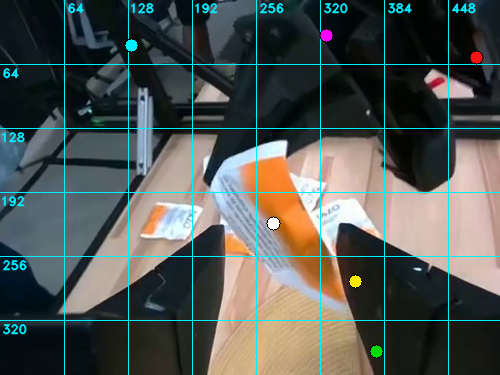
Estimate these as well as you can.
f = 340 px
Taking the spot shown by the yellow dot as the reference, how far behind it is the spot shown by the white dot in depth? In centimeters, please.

2.4 cm.

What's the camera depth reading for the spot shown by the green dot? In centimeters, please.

8.1 cm.

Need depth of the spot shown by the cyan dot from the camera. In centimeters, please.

53.1 cm.

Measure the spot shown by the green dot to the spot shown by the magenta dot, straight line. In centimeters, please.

11.3 cm.

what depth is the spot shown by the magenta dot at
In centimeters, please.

13.3 cm.

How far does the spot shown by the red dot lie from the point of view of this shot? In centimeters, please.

11.1 cm.

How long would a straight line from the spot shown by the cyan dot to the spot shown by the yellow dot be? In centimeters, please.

54.9 cm.

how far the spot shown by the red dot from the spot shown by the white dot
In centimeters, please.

8.8 cm.

